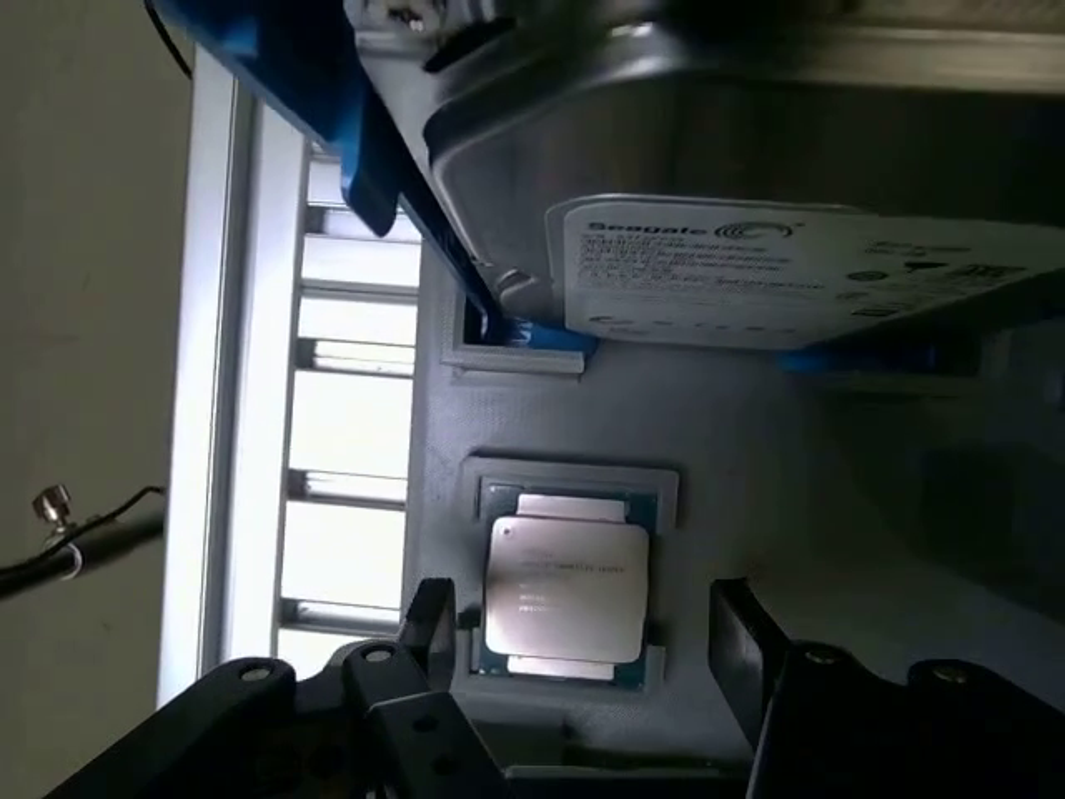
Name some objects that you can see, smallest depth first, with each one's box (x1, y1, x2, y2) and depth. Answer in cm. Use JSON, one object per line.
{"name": "blue plastic bracket", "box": [156, 0, 508, 343], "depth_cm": 4.7}
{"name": "silver hard drive", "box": [348, 0, 1065, 350], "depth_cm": 5.6}
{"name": "silver computer processor", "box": [484, 508, 649, 679], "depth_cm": 17.0}
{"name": "aluminum frame", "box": [156, 48, 308, 704], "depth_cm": 19.5}

